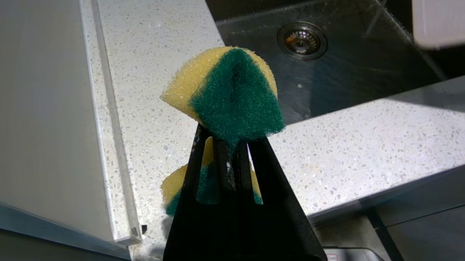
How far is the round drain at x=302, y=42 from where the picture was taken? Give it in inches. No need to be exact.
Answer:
27 in.
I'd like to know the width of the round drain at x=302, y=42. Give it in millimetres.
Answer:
117 mm.
